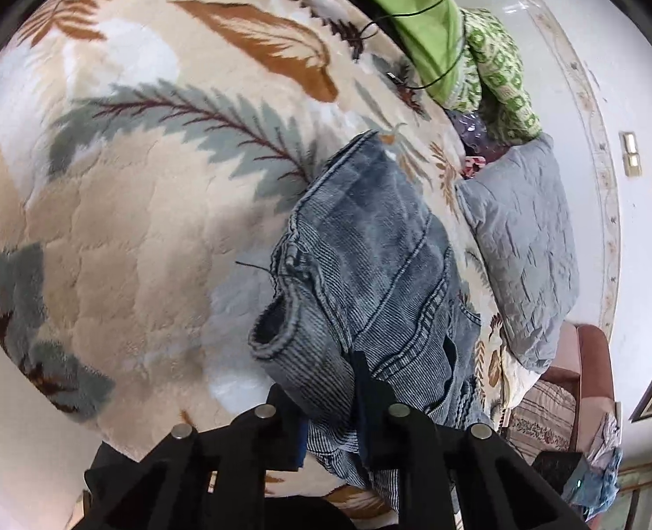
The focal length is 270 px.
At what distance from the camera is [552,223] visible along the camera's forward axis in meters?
0.52

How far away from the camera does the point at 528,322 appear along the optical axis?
558 mm

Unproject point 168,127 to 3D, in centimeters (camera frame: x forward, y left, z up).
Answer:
(10.0, 7.3, 6.6)

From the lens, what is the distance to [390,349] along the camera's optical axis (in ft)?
0.41

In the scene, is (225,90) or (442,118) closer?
(225,90)

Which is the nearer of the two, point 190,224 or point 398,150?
point 190,224

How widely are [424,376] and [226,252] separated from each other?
0.13m

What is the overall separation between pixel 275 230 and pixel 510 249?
562 millimetres

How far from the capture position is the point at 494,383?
564mm

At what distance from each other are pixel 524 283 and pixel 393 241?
581 mm

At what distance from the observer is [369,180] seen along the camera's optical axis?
140 mm

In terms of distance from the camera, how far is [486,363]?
0.49 metres

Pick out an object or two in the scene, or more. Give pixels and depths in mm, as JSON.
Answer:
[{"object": "grey pillow", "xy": [523, 250], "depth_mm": 493}, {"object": "jeans", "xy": [372, 268], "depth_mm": 125}]

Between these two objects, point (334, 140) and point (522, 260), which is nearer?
point (334, 140)

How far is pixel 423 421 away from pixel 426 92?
0.56m

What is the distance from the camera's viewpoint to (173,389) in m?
0.09

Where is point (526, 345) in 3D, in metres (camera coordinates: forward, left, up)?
(0.580, -0.562, -0.209)

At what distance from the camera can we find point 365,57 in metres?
0.31
